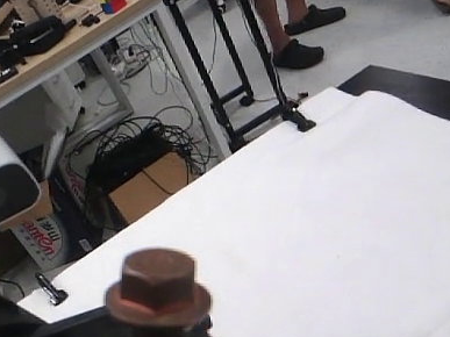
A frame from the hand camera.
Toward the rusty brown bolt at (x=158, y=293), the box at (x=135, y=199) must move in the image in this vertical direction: down.
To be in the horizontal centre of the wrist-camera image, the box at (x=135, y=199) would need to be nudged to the right.
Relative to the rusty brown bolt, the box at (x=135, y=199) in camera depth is farther.
